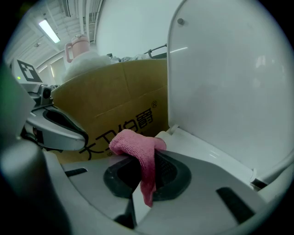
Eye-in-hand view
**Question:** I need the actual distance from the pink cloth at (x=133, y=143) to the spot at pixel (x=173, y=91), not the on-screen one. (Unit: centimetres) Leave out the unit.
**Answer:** 16.6

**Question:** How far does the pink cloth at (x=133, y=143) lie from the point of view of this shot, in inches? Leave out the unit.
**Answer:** 3.5

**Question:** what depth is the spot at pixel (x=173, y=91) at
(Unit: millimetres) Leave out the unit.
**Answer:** 182

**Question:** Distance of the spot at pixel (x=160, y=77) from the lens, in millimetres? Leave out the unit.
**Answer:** 283

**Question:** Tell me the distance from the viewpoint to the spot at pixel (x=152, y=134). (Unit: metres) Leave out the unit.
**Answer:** 0.395

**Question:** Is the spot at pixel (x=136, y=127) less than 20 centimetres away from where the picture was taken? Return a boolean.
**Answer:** False

